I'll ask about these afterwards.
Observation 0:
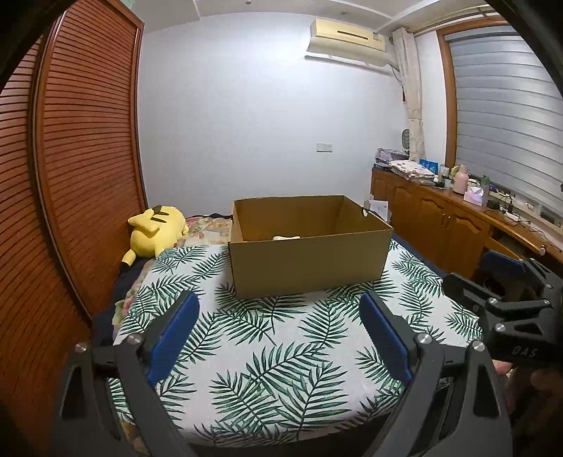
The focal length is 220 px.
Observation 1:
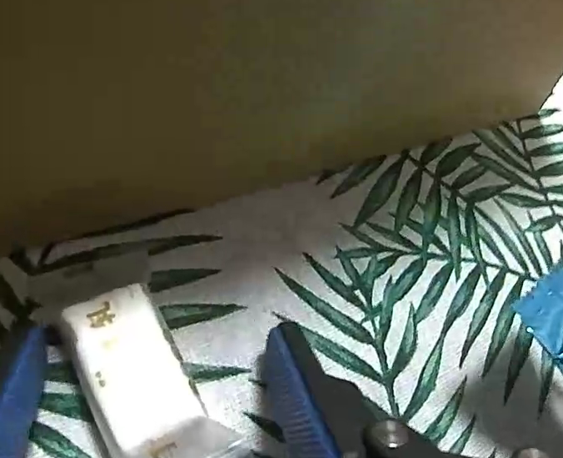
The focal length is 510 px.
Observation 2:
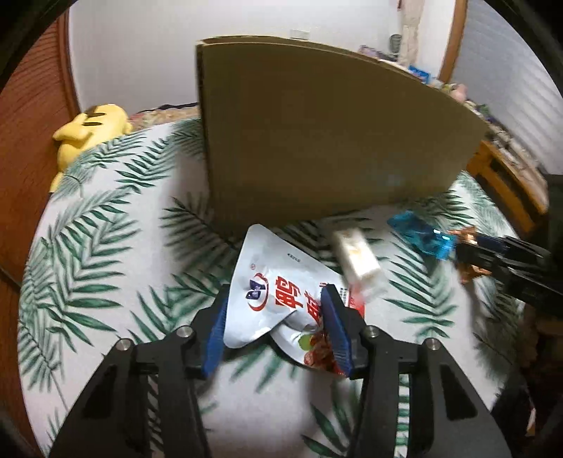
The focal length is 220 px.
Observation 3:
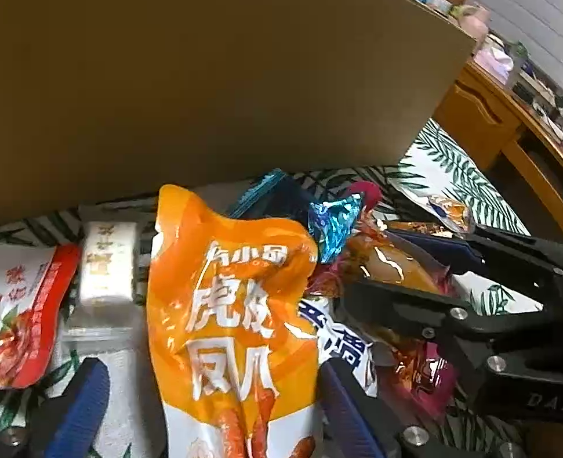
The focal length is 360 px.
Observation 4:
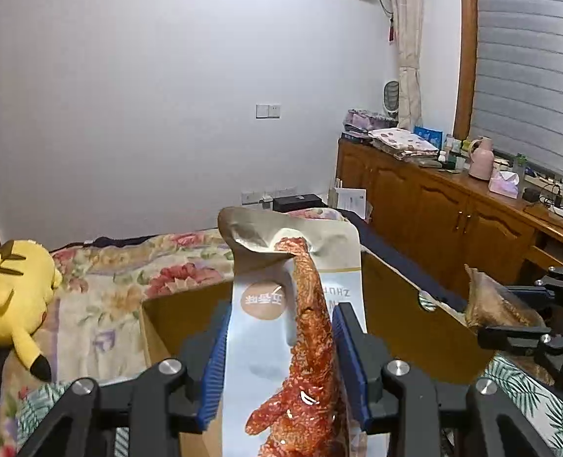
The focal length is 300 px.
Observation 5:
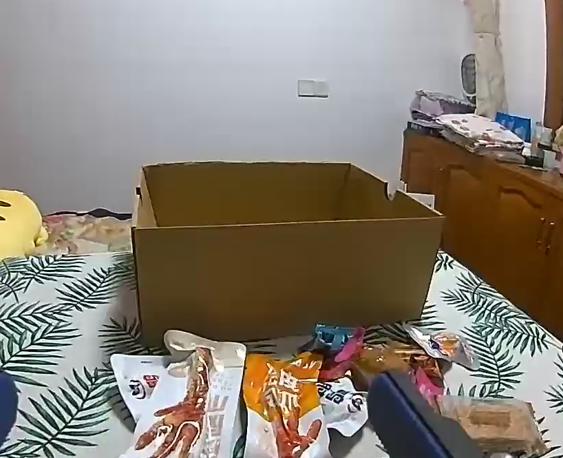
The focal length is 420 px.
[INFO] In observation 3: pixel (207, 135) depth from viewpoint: 155 mm
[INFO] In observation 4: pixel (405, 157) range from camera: 1633 mm
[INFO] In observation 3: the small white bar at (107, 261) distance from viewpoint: 121 mm
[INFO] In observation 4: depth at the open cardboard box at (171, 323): 311 mm
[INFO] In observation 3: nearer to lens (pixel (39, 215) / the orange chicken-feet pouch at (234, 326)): the orange chicken-feet pouch at (234, 326)
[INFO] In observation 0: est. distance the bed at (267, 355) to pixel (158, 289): 277 mm
